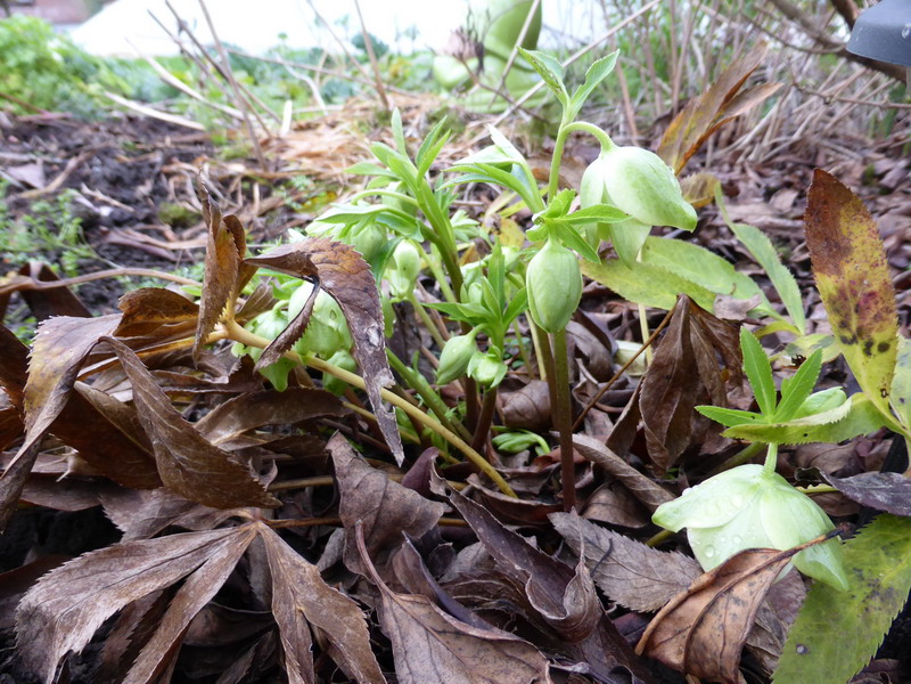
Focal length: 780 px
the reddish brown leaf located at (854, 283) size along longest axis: 3.2 inches
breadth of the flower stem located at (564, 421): 0.2 inches
